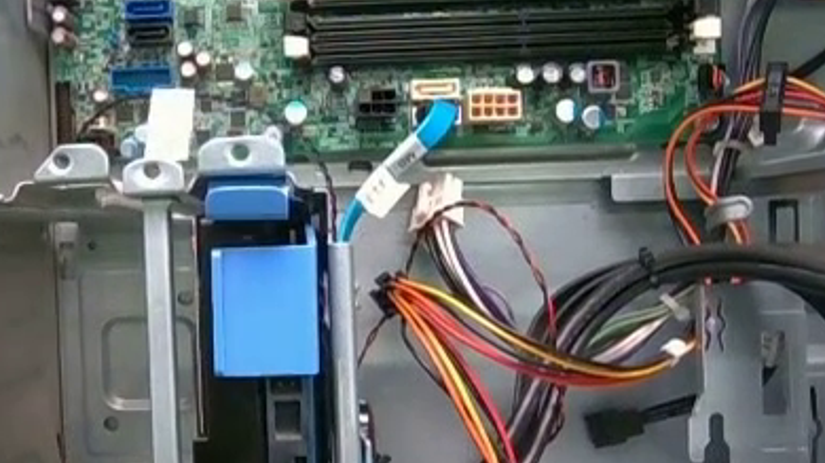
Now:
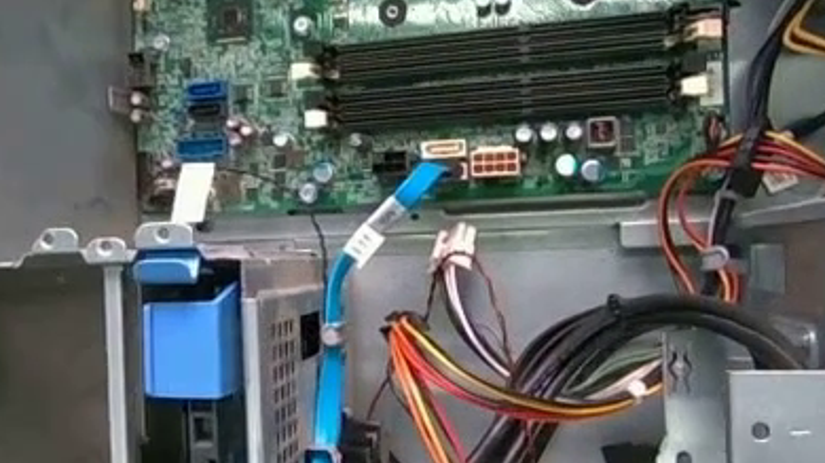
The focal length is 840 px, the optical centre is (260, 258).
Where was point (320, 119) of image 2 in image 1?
[302, 47]
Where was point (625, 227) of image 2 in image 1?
[616, 180]
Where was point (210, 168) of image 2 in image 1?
[190, 95]
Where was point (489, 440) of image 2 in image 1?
[523, 413]
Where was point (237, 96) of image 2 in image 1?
[185, 19]
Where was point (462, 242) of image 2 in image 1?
[451, 194]
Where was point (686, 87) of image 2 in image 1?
[698, 30]
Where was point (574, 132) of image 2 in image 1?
[578, 74]
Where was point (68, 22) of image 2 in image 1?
out of view
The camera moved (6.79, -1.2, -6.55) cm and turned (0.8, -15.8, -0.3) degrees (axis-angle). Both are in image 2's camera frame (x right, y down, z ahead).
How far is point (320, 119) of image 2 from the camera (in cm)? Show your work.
In image 1: (302, 47)
Lens distortion: small
With the camera's turn undone = (302, 47) rotated by (-0.8, 15.8, 0.3) degrees = (544, 49)
Shift in x = 544 - 320 = 224 px
Pixels from centre = 544 - 260 = 284 px
Depth = (focal length * move right - pixels from centre * move ahead) / shift = (840 * 6.79 - 284 * (-6.55)) / 224 = (5703.6 - (-1860.2)) / 224 = 7563.8 / 224 = 33.8 cm
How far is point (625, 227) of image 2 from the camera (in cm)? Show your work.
In image 1: (616, 180)
Lens distortion: small
With the camera's turn undone = (616, 180) rotated by (-0.8, 15.8, 0.3) degrees = (934, 182)
Shift in x = 934 - 625 = 309 px
Pixels from centre = 934 - 260 = 674 px
Depth = (focal length * move right - pixels from centre * move ahead) / shift = (840 * 6.79 - 674 * (-6.55)) / 309 = (5703.6 - (-4414.7)) / 309 = 10118.3 / 309 = 32.7 cm
